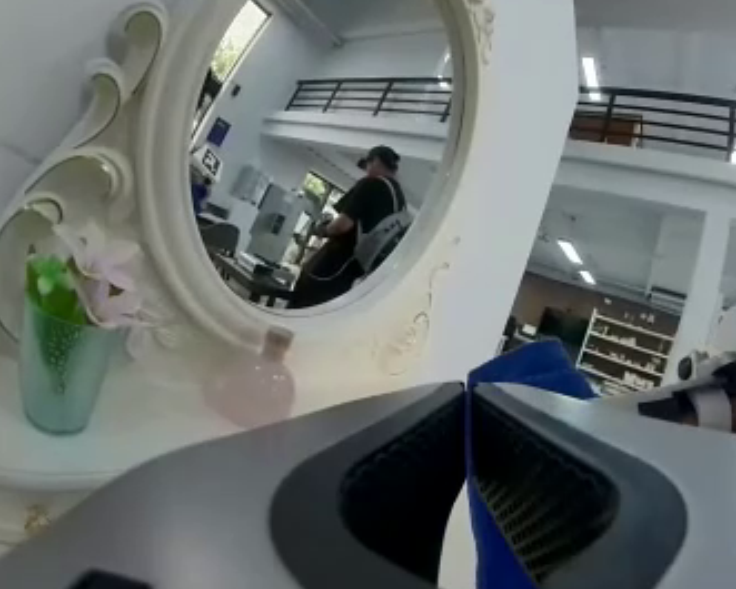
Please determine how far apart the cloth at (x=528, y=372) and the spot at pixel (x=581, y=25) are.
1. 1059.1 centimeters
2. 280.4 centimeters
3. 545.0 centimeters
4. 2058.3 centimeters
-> 3. 545.0 centimeters
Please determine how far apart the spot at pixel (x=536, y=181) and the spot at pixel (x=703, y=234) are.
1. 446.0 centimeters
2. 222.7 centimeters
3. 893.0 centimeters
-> 2. 222.7 centimeters
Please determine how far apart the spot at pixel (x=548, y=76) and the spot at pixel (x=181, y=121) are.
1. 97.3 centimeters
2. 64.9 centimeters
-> 1. 97.3 centimeters
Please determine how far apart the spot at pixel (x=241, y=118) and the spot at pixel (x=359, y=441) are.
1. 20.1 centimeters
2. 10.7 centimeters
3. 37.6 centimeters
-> 3. 37.6 centimeters
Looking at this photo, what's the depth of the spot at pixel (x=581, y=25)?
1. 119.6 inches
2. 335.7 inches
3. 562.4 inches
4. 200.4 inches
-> 1. 119.6 inches
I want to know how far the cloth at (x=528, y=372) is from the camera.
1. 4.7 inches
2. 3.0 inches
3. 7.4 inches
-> 3. 7.4 inches
